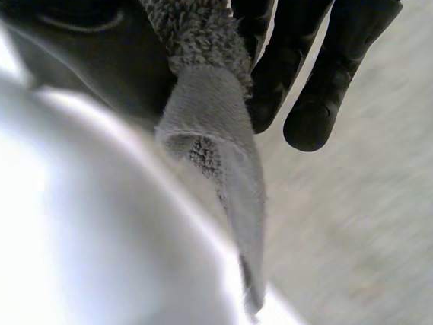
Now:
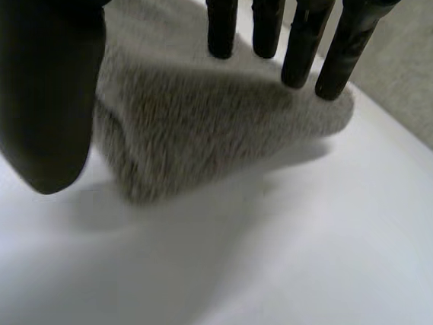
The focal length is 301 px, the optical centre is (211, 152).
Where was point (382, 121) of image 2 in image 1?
[199, 230]
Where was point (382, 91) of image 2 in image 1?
[206, 197]
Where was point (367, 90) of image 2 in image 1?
[195, 195]
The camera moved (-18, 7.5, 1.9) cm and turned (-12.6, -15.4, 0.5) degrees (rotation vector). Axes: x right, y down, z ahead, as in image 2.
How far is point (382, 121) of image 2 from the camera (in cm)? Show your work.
Match in image 1: (199, 230)
Lens distortion: small
Without the rotation = (199, 230) rotated by (12.6, 15.4, -0.5) degrees = (281, 163)
Shift in x = 281 − 382 = -101 px
Pixels from centre = 281 − 211 = 70 px
Depth = (focal length × move right − pixels from centre × move ahead) / shift = (301 × (-18) − 70 × 1.9) / (-101) = (-5418 − 133) / (-101) = -5551 / (-101) = 55.0 cm
